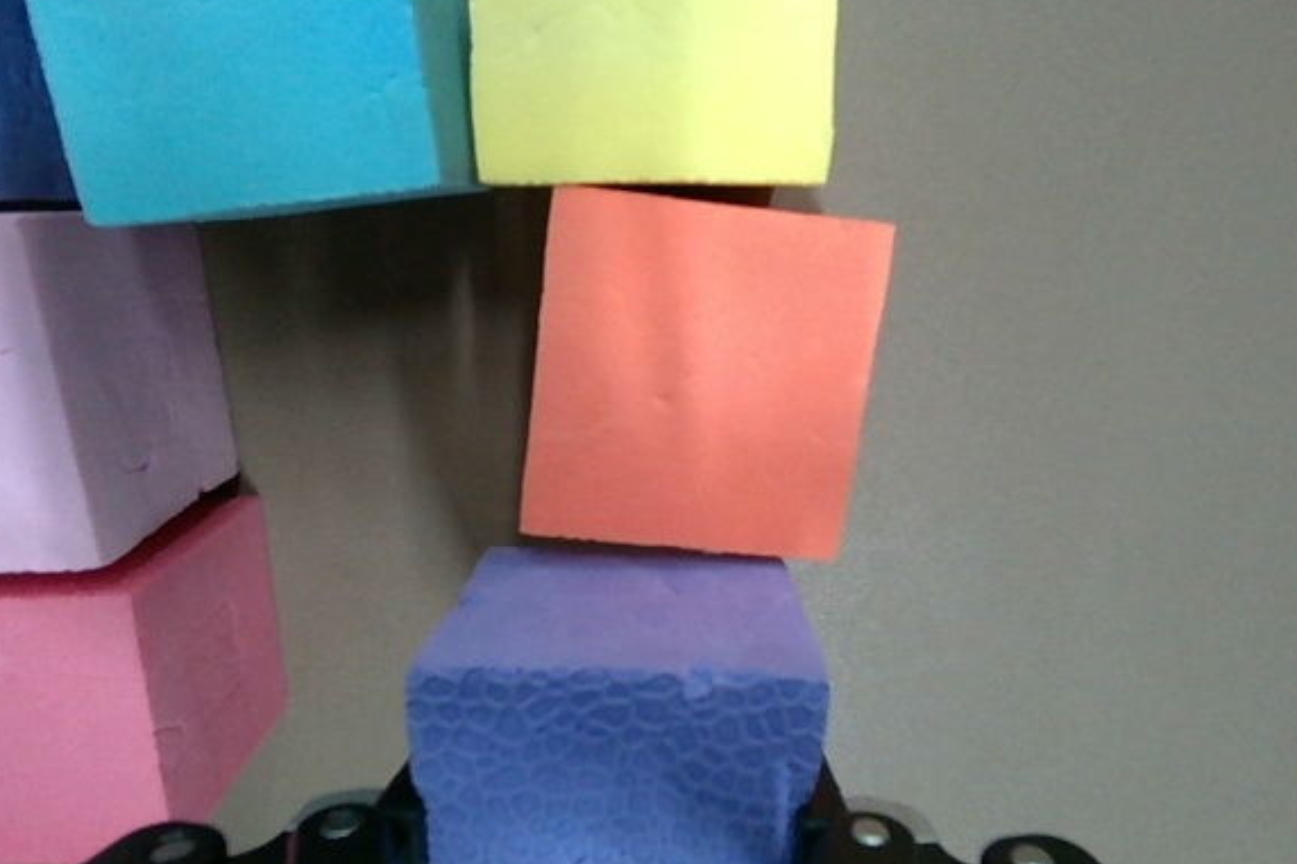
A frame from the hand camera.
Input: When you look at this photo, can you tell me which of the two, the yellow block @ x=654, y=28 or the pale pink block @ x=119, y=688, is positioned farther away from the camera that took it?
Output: The pale pink block
